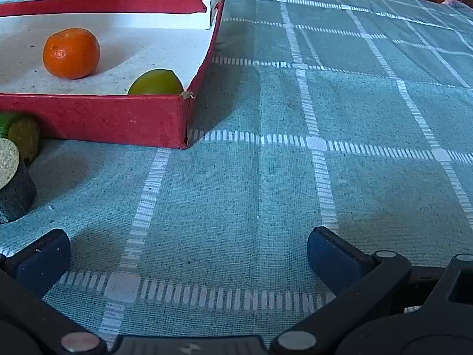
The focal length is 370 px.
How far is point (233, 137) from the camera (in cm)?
22.0
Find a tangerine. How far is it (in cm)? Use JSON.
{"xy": [70, 53], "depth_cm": 26.2}
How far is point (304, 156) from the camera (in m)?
0.206
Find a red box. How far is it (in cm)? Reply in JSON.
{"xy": [139, 30], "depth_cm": 34.9}
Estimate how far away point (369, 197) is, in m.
0.179
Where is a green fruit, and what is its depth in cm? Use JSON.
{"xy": [156, 82], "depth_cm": 20.9}
